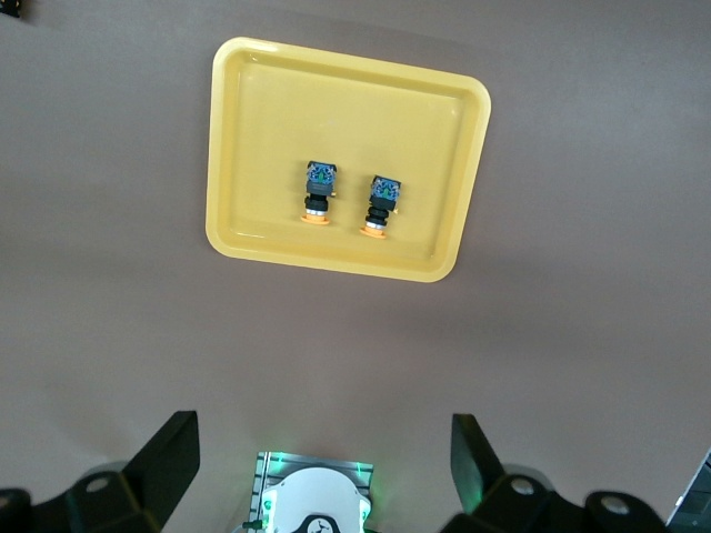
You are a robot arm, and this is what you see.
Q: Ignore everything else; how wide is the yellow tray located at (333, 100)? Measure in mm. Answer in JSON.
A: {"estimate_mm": 334}
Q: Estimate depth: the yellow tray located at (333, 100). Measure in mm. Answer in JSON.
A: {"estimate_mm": 536}
